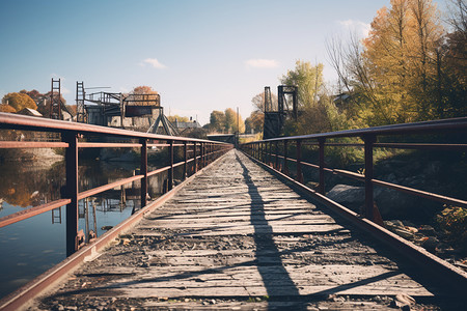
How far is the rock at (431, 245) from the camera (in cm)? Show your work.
Edges: (421, 242), (439, 242)
Real size ≈ 23.1 cm
Size in pixels = 439 - 421 = 18 px
Focal length ≈ 280 px
Distance from the camera = focal length × real size / size in pixels = 280 × 23.1 / 18 = 359.3 cm
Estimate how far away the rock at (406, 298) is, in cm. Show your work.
Edges: (396, 295), (415, 303)
Real size ≈ 12.2 cm
Size in pixels = √((415 - 396)² + (303 - 295)²) = 21 px
Distance from the camera = focal length × real size / size in pixels = 280 × 12.2 / 21 = 162.7 cm
